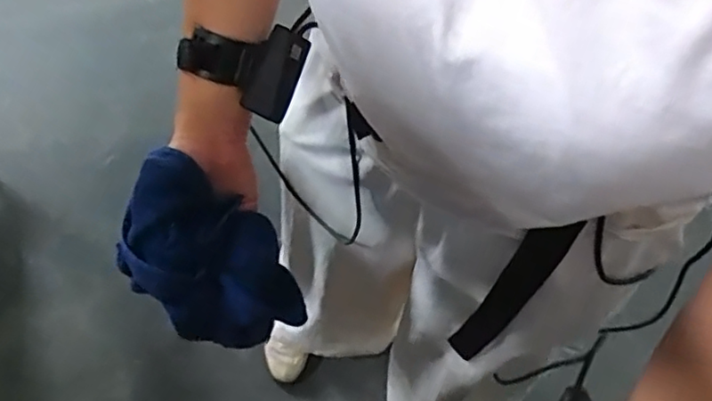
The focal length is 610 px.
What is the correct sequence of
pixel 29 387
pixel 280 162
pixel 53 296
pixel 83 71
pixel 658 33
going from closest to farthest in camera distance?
1. pixel 658 33
2. pixel 280 162
3. pixel 29 387
4. pixel 53 296
5. pixel 83 71

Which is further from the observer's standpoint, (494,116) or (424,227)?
(424,227)

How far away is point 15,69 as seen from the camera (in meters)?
1.75

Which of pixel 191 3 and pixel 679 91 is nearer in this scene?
pixel 679 91

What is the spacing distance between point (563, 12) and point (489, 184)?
0.14 metres

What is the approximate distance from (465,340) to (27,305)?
1.17 meters

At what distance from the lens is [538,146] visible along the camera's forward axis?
0.26 m

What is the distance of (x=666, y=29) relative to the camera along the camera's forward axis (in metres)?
0.20

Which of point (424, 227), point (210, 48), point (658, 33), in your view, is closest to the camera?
point (658, 33)

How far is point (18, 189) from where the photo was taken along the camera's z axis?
1.56 meters

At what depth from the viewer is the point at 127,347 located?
4.524ft

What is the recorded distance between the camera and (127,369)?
4.439 ft

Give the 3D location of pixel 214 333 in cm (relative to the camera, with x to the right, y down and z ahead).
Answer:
(-12.3, 11.6, 52.9)

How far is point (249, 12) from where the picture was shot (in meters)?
0.47

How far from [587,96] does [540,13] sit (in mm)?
36

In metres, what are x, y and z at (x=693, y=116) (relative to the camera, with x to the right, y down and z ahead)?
(0.120, -0.030, 0.215)

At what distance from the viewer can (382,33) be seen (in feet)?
0.91

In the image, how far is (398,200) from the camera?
0.58 m

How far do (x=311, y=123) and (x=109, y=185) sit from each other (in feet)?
4.00

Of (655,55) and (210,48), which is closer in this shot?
(655,55)

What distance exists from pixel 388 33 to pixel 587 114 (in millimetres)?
96

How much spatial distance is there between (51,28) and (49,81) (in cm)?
21.3

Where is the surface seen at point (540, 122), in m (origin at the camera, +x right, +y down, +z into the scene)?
(0.076, -0.032, 0.250)
